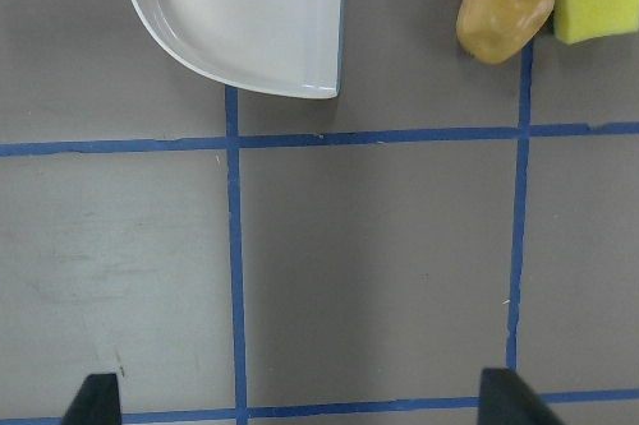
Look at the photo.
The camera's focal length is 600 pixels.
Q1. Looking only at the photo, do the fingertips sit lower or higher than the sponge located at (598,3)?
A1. lower

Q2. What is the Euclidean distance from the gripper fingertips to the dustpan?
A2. approx. 36.8 cm

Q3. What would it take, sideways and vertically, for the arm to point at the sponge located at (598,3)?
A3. right by 23.6 cm and up by 14.6 cm

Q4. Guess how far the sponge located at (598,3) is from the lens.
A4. approx. 44.2 cm

